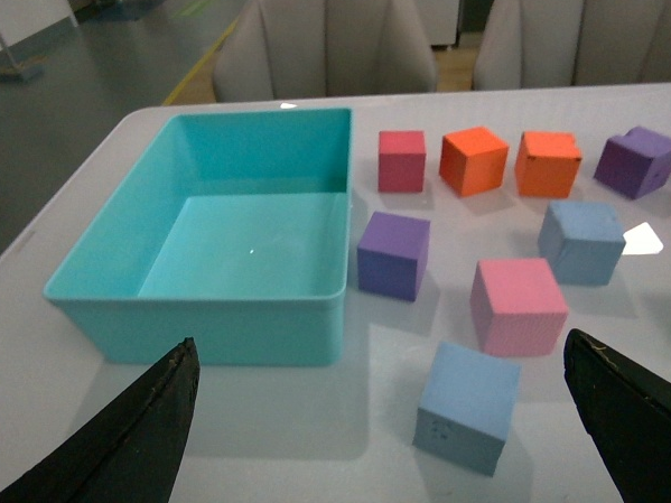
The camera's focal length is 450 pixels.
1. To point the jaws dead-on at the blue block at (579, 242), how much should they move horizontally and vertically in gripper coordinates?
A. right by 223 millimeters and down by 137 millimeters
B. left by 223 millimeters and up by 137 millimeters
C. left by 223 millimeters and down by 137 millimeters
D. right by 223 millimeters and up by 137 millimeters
A. right by 223 millimeters and down by 137 millimeters
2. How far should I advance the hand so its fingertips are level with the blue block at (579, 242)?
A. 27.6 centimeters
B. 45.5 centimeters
A. 27.6 centimeters
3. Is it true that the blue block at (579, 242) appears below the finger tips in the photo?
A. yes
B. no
B. no
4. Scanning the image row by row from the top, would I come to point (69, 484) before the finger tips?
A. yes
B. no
B. no
